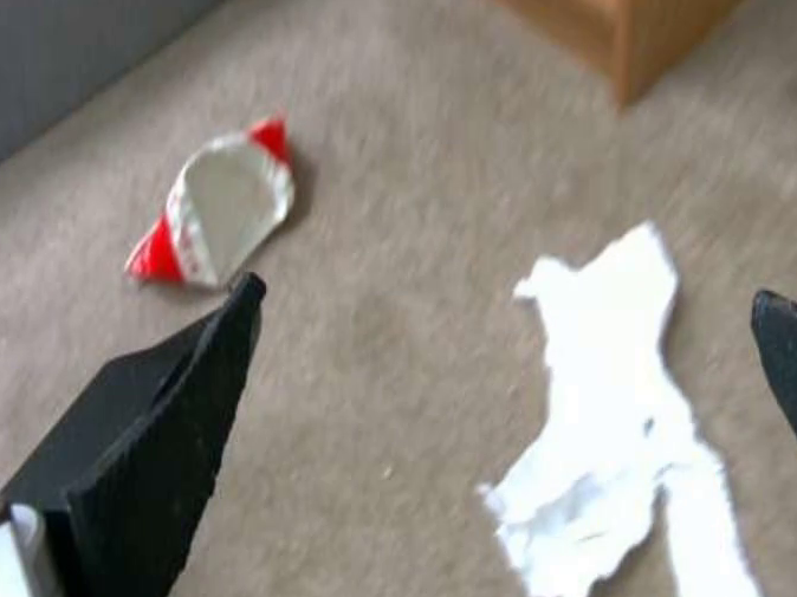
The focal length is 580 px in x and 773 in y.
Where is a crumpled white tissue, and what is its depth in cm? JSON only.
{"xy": [607, 436], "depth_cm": 34.4}
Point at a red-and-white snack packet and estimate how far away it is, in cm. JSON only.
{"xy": [215, 203], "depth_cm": 46.4}
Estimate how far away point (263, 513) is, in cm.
38.4
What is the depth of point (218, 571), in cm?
37.1
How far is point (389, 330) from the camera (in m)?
0.436
